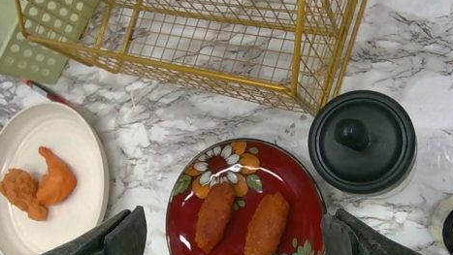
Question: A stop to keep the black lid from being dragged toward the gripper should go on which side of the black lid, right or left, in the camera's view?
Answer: Left

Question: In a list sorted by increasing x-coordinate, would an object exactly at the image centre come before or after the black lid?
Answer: Before

